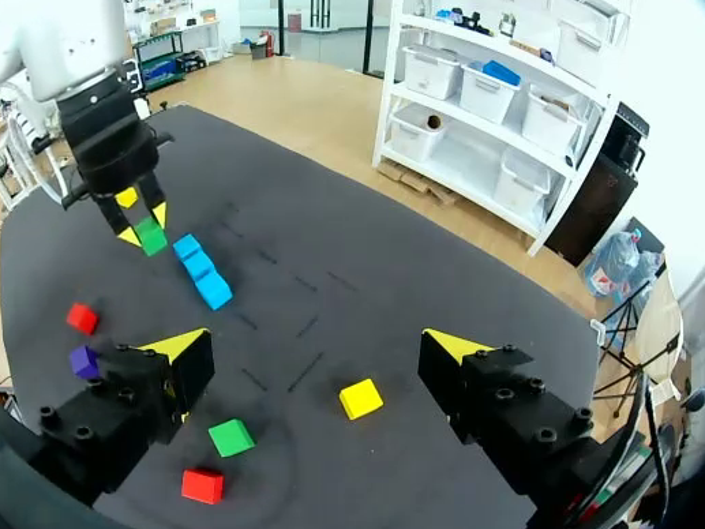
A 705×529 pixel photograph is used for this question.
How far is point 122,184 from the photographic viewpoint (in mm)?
153

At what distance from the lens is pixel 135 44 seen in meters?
2.079

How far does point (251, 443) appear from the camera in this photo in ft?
0.716

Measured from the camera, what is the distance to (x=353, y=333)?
1.069ft

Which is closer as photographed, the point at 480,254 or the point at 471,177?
the point at 480,254

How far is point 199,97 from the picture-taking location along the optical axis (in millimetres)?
2350

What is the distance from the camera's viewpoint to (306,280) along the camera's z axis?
1.189ft

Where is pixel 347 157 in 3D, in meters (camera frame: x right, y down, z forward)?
(-0.029, -0.701, 1.804)

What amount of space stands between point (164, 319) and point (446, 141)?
1.884m

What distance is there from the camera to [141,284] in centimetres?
32.0

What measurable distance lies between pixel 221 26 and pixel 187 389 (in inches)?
195.56

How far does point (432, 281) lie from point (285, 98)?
8.567 feet

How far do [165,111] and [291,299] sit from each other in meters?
0.751

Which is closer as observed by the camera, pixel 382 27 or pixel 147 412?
pixel 147 412

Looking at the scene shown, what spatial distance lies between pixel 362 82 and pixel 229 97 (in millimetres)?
1464

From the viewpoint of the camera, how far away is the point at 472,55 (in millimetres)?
1252

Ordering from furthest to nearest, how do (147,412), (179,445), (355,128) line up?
1. (355,128)
2. (179,445)
3. (147,412)

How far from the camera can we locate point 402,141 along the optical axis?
5.059 ft

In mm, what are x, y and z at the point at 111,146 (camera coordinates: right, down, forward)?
(-182, -85, 147)

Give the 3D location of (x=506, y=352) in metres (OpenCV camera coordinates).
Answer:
(0.049, 0.029, 0.080)

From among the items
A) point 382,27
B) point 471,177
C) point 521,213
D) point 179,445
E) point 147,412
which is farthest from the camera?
point 382,27

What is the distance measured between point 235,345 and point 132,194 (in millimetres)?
353

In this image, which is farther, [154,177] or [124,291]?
[124,291]
